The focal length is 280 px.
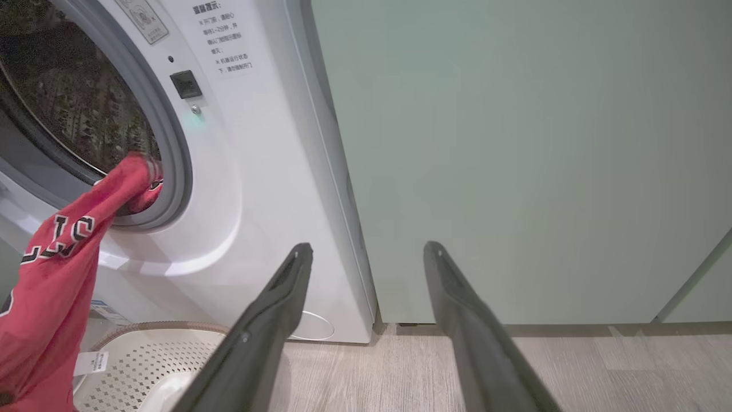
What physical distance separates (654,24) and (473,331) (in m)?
0.284

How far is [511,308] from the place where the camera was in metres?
0.438

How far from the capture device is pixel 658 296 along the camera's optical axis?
0.388 m

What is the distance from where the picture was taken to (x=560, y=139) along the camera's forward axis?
0.257 metres

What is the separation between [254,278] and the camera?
43.4cm

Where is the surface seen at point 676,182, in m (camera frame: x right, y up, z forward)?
(0.316, 0.050, 0.271)

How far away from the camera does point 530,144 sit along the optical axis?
262 millimetres

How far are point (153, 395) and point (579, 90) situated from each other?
83.4 cm

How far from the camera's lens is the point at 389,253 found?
0.383 m

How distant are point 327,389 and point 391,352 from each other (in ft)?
0.460

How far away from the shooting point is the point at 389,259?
0.391 metres

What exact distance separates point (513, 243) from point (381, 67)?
0.839ft

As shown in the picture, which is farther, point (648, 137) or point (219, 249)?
point (219, 249)

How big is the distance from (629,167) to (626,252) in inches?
5.15

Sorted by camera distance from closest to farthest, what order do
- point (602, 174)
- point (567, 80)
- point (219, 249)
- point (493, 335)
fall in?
point (493, 335) → point (567, 80) → point (602, 174) → point (219, 249)

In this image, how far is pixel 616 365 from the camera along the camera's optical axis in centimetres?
47.4

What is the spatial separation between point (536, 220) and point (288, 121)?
0.948 ft

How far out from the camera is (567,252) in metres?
0.349

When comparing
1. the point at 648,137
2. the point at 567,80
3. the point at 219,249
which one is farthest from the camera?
the point at 219,249

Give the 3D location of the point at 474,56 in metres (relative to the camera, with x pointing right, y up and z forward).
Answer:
(0.086, 0.139, 0.220)

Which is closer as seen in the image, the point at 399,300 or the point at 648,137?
the point at 648,137

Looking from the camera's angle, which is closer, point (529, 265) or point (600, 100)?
point (600, 100)

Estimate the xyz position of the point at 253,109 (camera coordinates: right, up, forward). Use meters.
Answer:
(-0.105, 0.110, 0.252)
